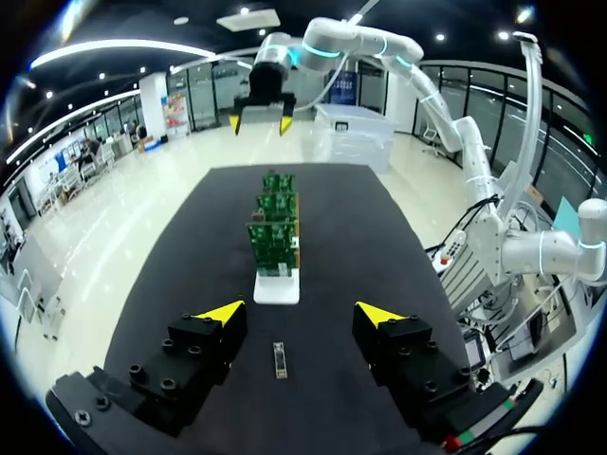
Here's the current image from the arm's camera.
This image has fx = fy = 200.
Give me the range from the camera to the spot at pixel (211, 107).
Options: 38.71 metres | 18.73 metres | 9.07 metres | 4.39 metres
-> 4.39 metres
How far away does the spot at pixel (355, 86) sit from the point where this was shot?
Options: 8.43 metres | 3.89 metres
-> 3.89 metres
I'm wondering how far the spot at pixel (441, 161) is from the spot at pixel (333, 276).
Options: 7.95 metres | 4.51 metres
-> 4.51 metres
Say whether the spot at pixel (333, 276) sits closer to the lens than the spot at pixel (384, 140) does.
Options: No | Yes
-> Yes
How far does the camera sit from the spot at pixel (412, 144)?
Options: 4.15 metres | 6.62 metres
-> 4.15 metres
